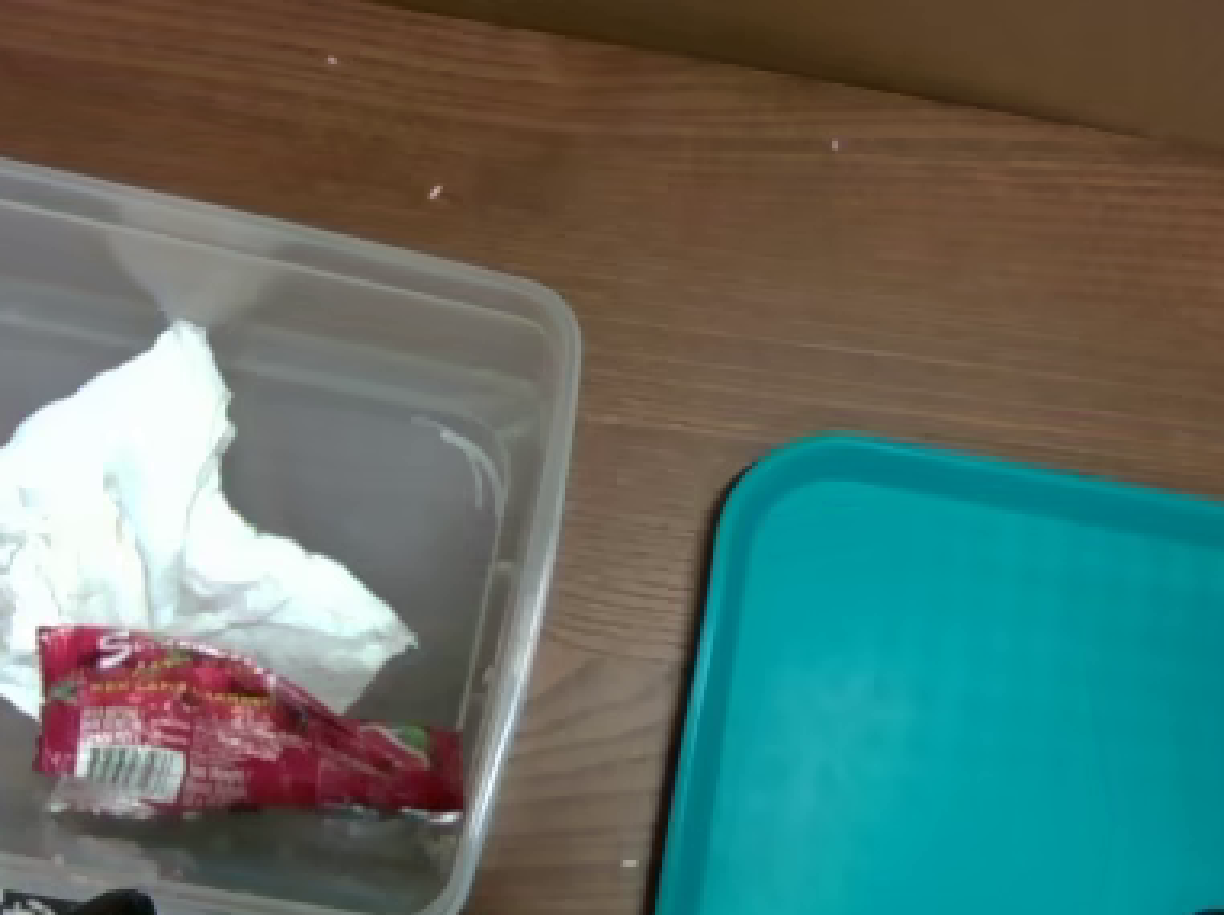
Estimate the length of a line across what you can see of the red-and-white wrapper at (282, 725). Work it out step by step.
Physical span: about 12.5 cm
Opposite edges: (41, 720), (449, 730)
Span in the image = sqrt((449 - 41)^2 + (730 - 720)^2) = 408 px
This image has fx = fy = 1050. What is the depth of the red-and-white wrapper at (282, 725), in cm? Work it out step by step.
Distance from the camera = focal length * physical span / span in the image = 1050 * 12.5 / 408 = 32.2 cm
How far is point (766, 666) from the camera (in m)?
0.385
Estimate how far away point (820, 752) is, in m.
0.381
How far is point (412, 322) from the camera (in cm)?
33.0
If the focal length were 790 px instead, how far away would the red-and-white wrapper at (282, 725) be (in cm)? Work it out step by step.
Distance from the camera = focal length * physical span / span in the image = 790 * 12.5 / 408 = 24.2 cm
